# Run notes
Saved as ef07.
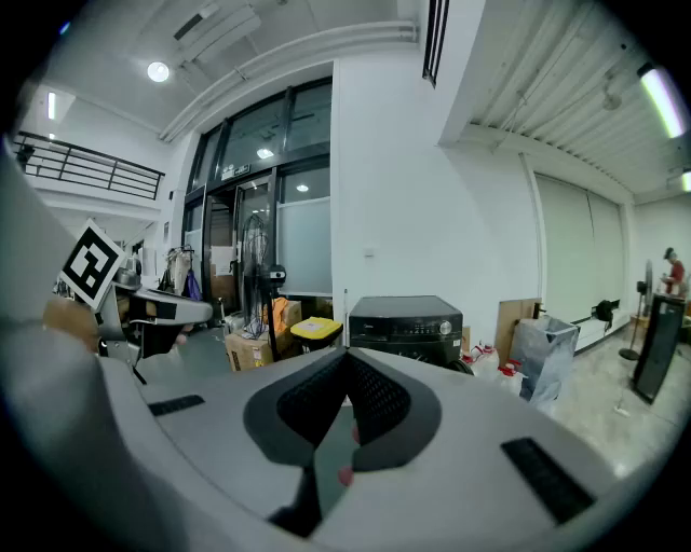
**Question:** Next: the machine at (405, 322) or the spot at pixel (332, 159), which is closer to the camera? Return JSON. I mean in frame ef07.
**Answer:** {"answer": "machine at (405, 322)"}

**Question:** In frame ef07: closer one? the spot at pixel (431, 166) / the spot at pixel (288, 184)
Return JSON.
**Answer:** {"answer": "spot at pixel (431, 166)"}

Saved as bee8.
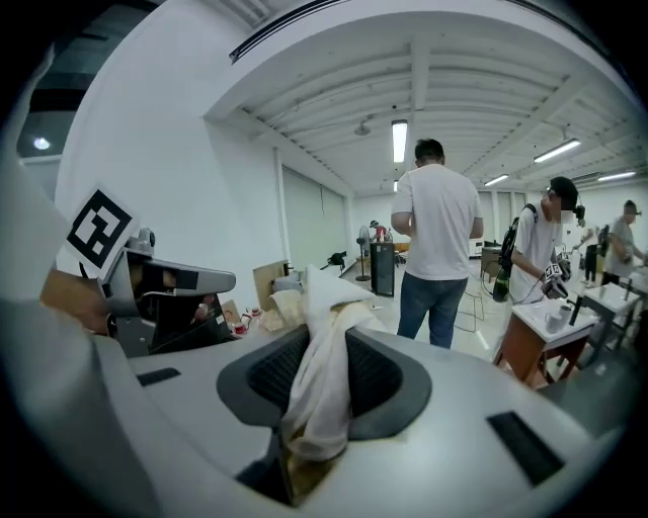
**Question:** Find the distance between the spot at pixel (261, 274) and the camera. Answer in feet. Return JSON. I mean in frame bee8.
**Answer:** {"answer_ft": 6}

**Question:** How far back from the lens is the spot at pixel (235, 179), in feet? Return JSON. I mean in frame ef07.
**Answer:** {"answer_ft": 7}

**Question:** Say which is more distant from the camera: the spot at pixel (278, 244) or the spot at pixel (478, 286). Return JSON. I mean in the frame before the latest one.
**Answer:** {"answer": "spot at pixel (278, 244)"}

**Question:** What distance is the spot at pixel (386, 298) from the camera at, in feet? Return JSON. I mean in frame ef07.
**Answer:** {"answer_ft": 4}

